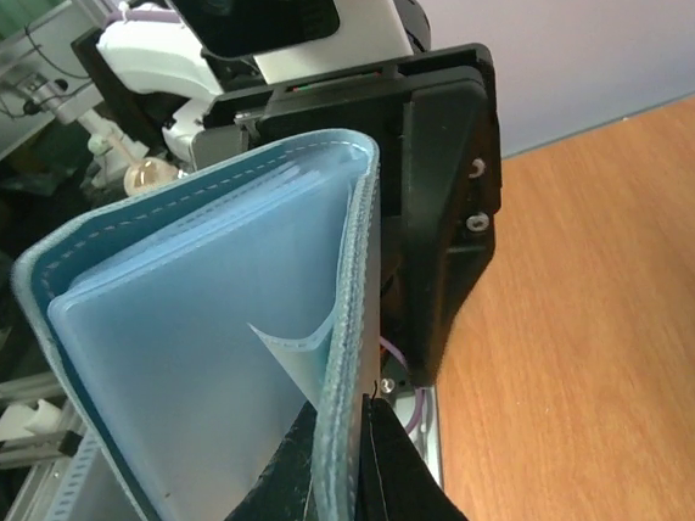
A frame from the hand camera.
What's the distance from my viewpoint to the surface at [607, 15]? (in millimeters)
around 587 mm
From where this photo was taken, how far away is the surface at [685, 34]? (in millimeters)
around 596 mm
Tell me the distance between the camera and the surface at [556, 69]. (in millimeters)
around 640 mm
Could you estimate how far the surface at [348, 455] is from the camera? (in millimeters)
around 67 mm
